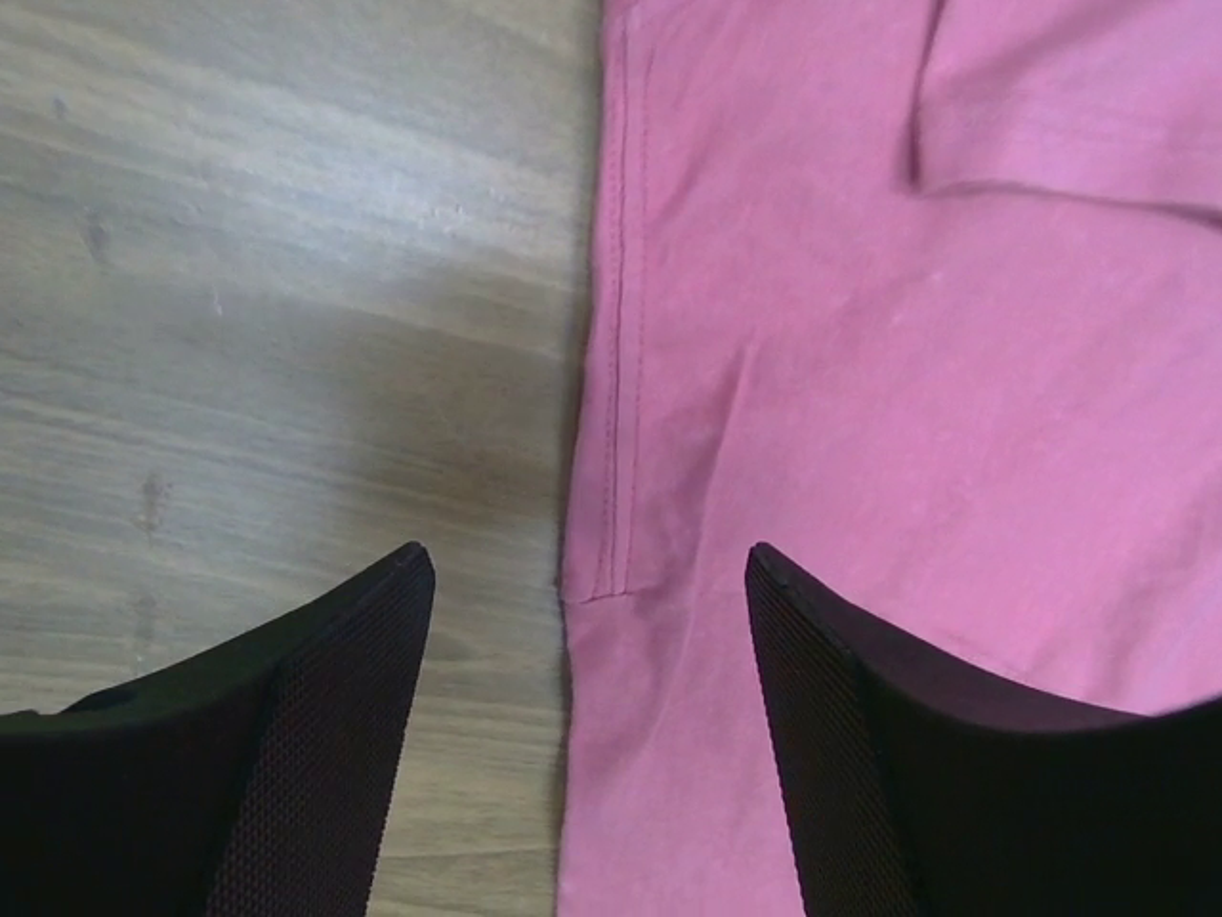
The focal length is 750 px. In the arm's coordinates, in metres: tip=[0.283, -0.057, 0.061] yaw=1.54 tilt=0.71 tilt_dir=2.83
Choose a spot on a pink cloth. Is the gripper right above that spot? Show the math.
Pink cloth: at (905, 342)
Spot straight below the gripper: (550, 505)
Error right in the image ≈ 0.097 m
Error up in the image ≈ 0.041 m
Image right, in the arm's axes = (cos(yaw), sin(yaw)) = (cos(1.54), sin(1.54)) = (0.031, 1.000)
Image up, in the arm's axes = (-sin(yaw), cos(yaw)) = (-1.000, 0.031)
Move = error right · image right + error up · image up = 0.097 · (0.031, 1.000) + 0.041 · (-1.000, 0.031) = (-0.038, 0.098) m
Goal = tip + move = (0.283, -0.057) + (-0.038, 0.098) = (0.245, 0.041) m
Distance to move = √((-0.038)² + 0.098²) = 0.105 m
Lined up (within 0.02 m)? 0.105 ≥ 0.02, so no
